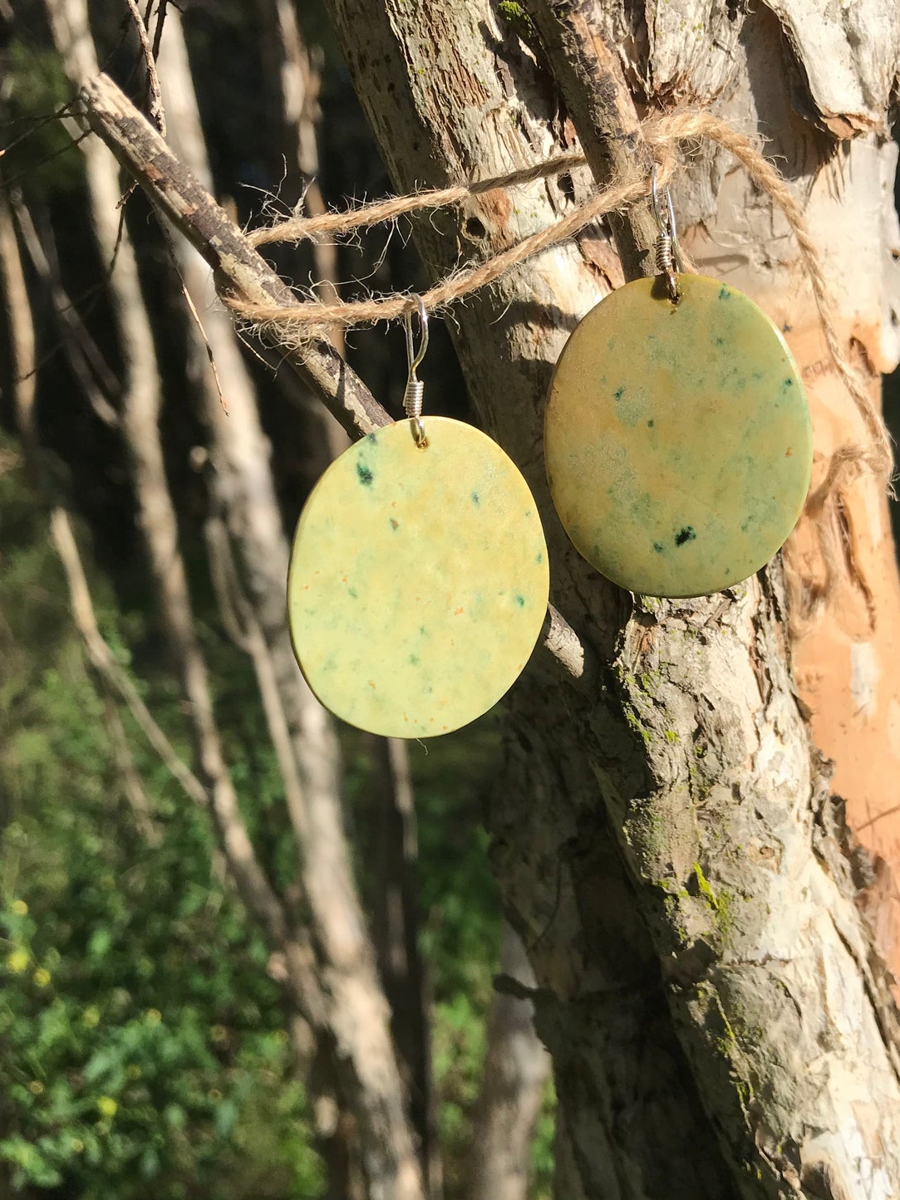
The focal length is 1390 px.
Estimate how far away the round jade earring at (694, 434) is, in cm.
19.2
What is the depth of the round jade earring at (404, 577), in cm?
18.7
